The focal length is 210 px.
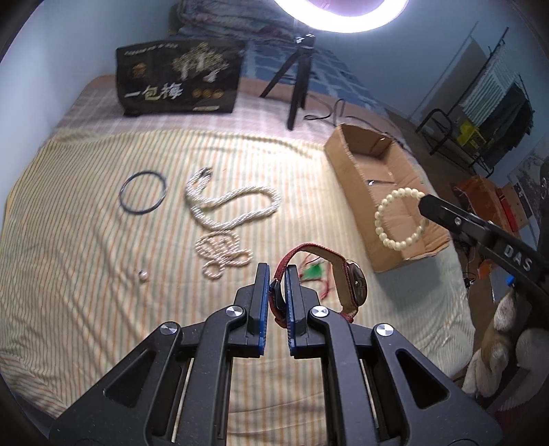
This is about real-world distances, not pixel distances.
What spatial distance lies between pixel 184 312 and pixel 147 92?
36.0 cm

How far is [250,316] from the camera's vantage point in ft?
0.253

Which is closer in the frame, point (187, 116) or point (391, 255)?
point (391, 255)

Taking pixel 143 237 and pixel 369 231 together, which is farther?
pixel 369 231

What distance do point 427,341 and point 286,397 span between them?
254 millimetres

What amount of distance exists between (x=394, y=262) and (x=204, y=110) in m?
0.406

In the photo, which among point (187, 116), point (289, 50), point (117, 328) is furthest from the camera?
point (289, 50)

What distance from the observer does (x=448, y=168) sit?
148.5 centimetres

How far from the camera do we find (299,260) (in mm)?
257

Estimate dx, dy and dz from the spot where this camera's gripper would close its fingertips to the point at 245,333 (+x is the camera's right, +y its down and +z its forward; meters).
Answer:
(-0.011, 0.010, -0.060)

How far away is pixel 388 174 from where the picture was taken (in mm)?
407

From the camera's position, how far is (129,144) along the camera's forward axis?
10.51 inches

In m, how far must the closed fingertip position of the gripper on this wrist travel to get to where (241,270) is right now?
0.112

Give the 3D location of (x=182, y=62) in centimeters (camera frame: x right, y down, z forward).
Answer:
(-15.7, -26.0, 26.3)

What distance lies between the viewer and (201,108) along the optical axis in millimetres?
344

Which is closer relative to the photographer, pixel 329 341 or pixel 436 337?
pixel 329 341

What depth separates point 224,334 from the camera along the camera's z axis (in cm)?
6.5

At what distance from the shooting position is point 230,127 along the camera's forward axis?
0.352 metres

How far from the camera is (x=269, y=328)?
0.681 feet

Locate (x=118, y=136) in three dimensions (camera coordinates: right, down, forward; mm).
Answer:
(-259, -132, 261)

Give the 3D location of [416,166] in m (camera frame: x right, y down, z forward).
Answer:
(0.397, -0.141, 0.487)

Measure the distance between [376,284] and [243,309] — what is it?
0.842ft

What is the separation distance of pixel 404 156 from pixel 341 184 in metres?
0.178

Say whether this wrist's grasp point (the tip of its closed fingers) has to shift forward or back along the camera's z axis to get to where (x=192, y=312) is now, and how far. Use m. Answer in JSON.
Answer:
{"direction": "forward", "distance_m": 0.064}

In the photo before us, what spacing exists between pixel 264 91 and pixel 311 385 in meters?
0.543

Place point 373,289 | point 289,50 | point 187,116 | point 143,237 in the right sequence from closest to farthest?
point 143,237, point 373,289, point 187,116, point 289,50

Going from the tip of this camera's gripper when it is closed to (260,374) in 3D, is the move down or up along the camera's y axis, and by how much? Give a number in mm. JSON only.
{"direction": "down", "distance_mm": 132}
